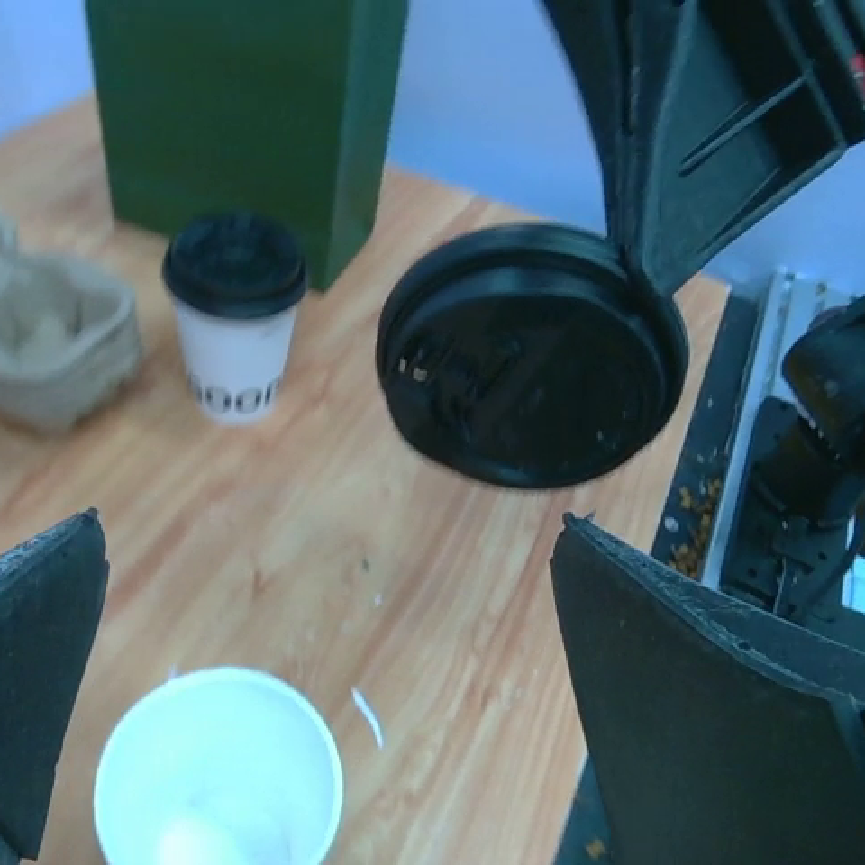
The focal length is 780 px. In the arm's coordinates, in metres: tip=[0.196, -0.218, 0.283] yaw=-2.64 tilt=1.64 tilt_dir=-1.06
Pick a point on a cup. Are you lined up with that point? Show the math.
Cup: pixel (218, 779)
Spot straight below the gripper: below the image
Error right in the image: about -0.030 m
Error up in the image: about 0.029 m
Image right, in the arm's axes = (cos(yaw), sin(yaw)) = (cos(-2.64), sin(-2.64)) = (-0.877, -0.481)
Image up, in the arm's axes = (-sin(yaw), cos(yaw)) = (0.481, -0.877)
Move = error right * image right + error up * image up = -0.030 * (-0.877, -0.481) + 0.029 * (0.481, -0.877) = (0.040, -0.011) m
Target = tip + move = (0.196, -0.218) + (0.040, -0.011) = (0.236, -0.229) m
Length of the move = sqrt(0.040^2 + (-0.011)^2) = 0.041 m
Lined up (within 0.02 m)? 0.041 >= 0.02, so no
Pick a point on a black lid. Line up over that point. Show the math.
Black lid: pixel (235, 265)
Spot straight below the gripper: below the image
Error right in the image: about -0.048 m
Error up in the image: about 0.310 m
Image right, in the arm's axes = (cos(yaw), sin(yaw)) = (cos(-2.64), sin(-2.64)) = (-0.877, -0.481)
Image up, in the arm's axes = (-sin(yaw), cos(yaw)) = (0.481, -0.877)
Move = error right * image right + error up * image up = -0.048 * (-0.877, -0.481) + 0.310 * (0.481, -0.877) = (0.191, -0.249) m
Target = tip + move = (0.196, -0.218) + (0.191, -0.249) = (0.387, -0.467) m
Length of the move = sqrt(0.191^2 + (-0.249)^2) = 0.314 m
Already lined up (within 0.02 m)? 0.314 >= 0.02, so no
